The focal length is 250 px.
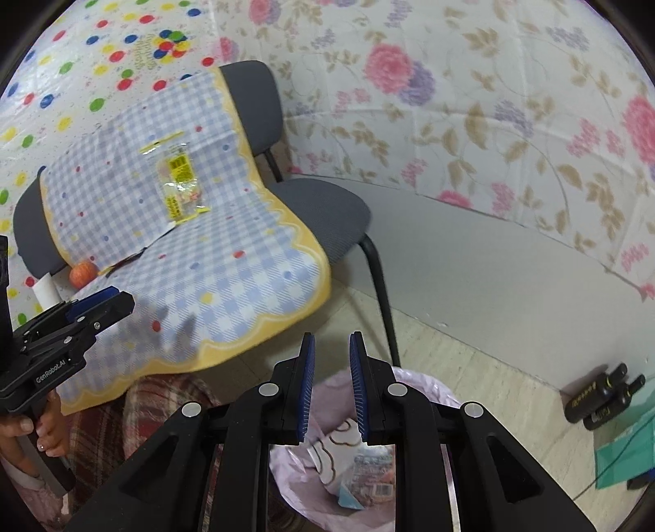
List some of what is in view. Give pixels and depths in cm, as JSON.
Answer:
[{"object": "pale pink plastic bag", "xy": [438, 391], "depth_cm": 31.6}]

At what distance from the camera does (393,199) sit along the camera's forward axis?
55.3cm

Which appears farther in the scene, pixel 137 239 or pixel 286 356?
pixel 286 356

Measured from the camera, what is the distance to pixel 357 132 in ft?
1.643

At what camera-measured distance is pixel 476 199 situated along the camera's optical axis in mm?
405

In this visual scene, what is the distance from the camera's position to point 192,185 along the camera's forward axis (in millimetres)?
495

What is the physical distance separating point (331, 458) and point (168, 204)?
625mm

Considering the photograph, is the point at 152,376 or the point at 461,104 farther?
the point at 461,104

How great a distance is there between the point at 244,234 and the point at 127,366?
0.857 ft

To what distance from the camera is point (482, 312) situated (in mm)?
543

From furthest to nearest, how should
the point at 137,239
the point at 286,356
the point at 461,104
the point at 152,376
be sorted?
1. the point at 286,356
2. the point at 137,239
3. the point at 461,104
4. the point at 152,376

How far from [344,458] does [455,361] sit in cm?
43.3

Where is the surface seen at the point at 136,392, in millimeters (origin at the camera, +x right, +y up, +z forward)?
(-219, -129, 200)

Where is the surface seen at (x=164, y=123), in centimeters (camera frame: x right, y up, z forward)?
(-38.3, 35.8, 40.8)

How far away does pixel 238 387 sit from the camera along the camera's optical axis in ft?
2.241

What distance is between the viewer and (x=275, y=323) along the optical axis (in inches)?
11.32

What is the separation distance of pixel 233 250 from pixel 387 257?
0.461 metres

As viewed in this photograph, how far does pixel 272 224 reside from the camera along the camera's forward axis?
1.199 ft
